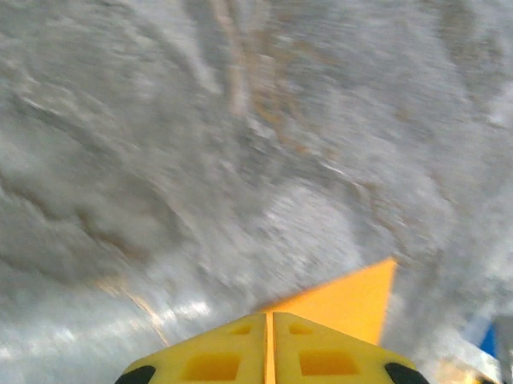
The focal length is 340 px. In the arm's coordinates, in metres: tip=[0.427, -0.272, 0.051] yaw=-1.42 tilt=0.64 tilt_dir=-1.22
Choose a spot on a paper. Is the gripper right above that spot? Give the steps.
Paper: pixel (354, 302)
Going straight down, the gripper lands at: (211, 278)
Gap right in the image ≈ 0.082 m
Gap up in the image ≈ -0.045 m
Image right, in the arm's axes = (cos(yaw), sin(yaw)) = (cos(-1.42), sin(-1.42)) = (0.150, -0.989)
Image up, in the arm's axes = (-sin(yaw), cos(yaw)) = (0.989, 0.150)
Move = gap right × image right + gap up × image up = 0.082 × (0.150, -0.989) + (-0.045) × (0.989, 0.150) = (-0.032, -0.088) m
New position = tip + move = (0.427, -0.272) + (-0.032, -0.088) = (0.395, -0.360) m
Length of the move = √((-0.032)² + (-0.088)²) = 0.094 m
Lined up (within 0.02 m)? 0.094 ≥ 0.02, so no
